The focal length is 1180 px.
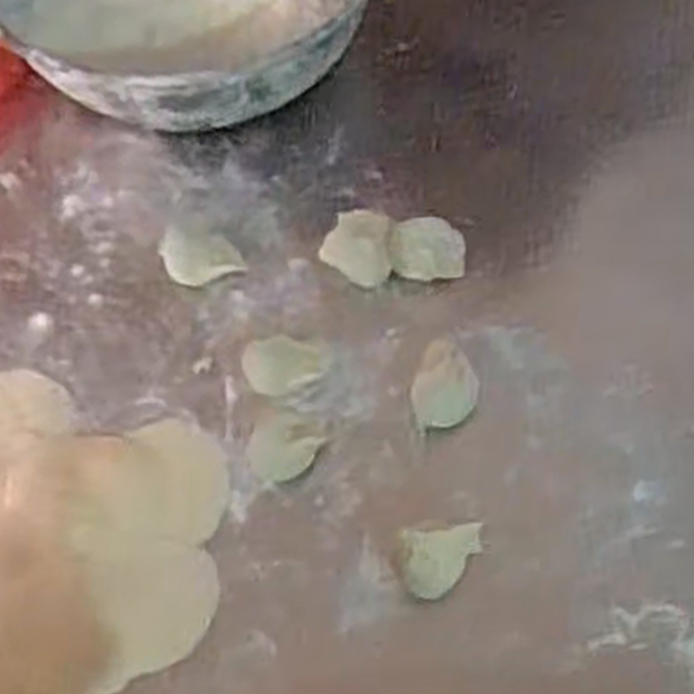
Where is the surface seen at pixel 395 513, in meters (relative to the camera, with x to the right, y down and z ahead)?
(0.023, 0.080, 0.561)

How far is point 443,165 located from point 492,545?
0.711 ft

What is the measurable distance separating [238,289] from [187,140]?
4.09 inches

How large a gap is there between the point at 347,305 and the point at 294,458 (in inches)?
3.52

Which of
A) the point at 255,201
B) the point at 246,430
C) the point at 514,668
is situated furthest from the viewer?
the point at 255,201

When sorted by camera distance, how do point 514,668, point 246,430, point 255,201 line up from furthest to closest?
point 255,201
point 246,430
point 514,668

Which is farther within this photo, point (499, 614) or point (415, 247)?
point (415, 247)

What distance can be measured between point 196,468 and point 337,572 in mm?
84

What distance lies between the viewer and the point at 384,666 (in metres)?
0.526

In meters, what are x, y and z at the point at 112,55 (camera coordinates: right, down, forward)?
(-0.132, -0.166, 0.689)

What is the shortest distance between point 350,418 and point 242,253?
4.38 inches

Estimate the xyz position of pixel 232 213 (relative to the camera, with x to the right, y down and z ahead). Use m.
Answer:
(-0.061, -0.071, 0.640)

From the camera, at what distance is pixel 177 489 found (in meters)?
0.557

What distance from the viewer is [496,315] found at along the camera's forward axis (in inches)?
23.54

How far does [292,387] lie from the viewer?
1.923 ft

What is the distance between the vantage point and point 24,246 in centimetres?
63.4

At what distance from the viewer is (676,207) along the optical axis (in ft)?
2.176

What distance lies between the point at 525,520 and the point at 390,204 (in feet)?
0.625

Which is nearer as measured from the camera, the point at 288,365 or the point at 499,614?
the point at 499,614

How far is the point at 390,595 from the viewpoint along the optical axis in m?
0.541

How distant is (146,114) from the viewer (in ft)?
2.047

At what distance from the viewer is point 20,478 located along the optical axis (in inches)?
22.12

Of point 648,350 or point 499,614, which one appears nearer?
point 499,614
